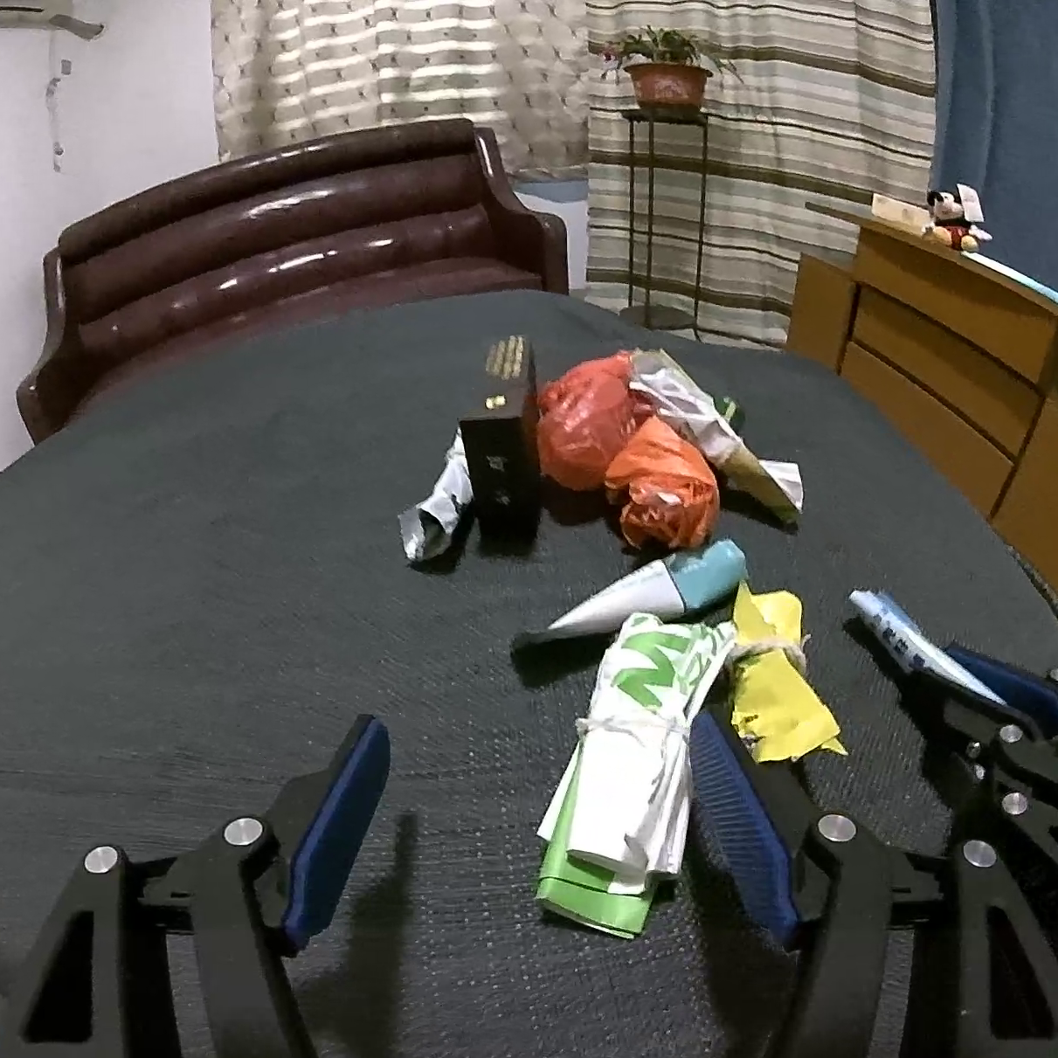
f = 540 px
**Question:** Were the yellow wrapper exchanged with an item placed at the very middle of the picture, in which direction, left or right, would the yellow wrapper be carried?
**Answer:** Left.

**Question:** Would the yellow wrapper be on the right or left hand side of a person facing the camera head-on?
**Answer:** Left.

